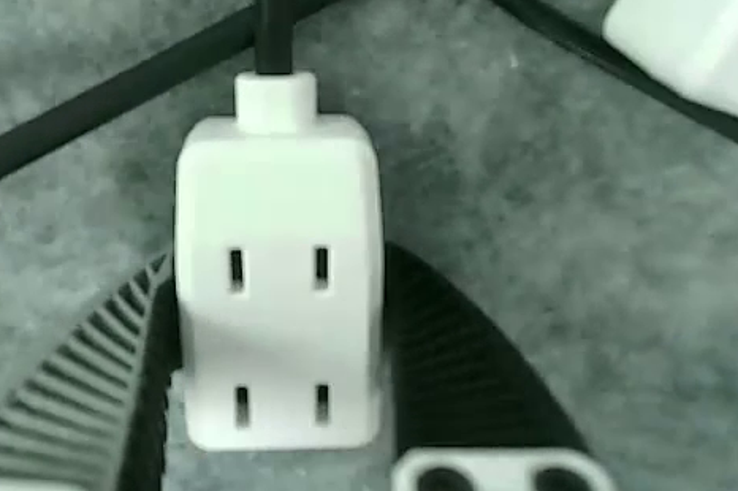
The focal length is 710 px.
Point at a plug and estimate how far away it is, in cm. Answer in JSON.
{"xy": [281, 236], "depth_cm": 9.7}
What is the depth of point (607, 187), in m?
0.119
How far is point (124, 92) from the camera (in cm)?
9.7
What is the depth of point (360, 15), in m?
0.110
